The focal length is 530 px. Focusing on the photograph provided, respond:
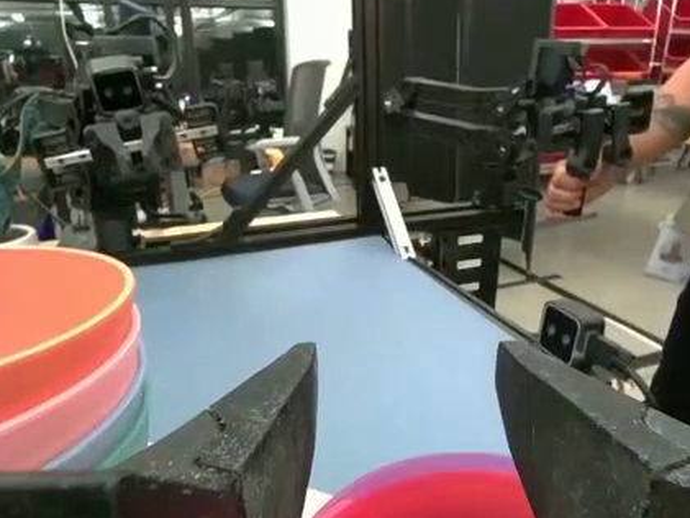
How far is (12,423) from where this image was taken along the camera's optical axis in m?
0.153

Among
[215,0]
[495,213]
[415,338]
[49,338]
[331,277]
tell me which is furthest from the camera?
[215,0]

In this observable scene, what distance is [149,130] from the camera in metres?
0.547

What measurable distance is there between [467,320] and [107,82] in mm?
452

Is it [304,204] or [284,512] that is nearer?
[284,512]

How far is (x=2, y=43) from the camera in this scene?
3603 mm

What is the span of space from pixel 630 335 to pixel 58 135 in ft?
7.847

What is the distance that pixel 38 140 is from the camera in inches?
21.36

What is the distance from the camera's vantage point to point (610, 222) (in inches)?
150.26

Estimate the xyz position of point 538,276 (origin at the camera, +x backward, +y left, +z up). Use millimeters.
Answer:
(-2867, -1057, -96)

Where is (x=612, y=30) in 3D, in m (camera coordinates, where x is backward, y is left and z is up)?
(-3.830, -1.946, 1.662)

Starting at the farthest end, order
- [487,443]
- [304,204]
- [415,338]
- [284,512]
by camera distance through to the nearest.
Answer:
[304,204] → [415,338] → [487,443] → [284,512]

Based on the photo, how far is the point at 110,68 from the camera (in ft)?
1.831

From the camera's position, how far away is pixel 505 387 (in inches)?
3.90

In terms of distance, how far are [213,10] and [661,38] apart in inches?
136.50

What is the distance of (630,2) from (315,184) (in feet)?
10.422

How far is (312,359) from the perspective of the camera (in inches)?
3.83

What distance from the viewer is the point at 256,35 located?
363.9 centimetres

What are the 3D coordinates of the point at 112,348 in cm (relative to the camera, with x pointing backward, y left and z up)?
(-18.7, 8.1, -3.1)

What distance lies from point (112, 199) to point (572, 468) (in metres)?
0.719

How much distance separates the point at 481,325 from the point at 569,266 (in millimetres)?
2730

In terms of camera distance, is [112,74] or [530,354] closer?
[530,354]

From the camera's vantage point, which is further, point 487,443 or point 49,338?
point 487,443
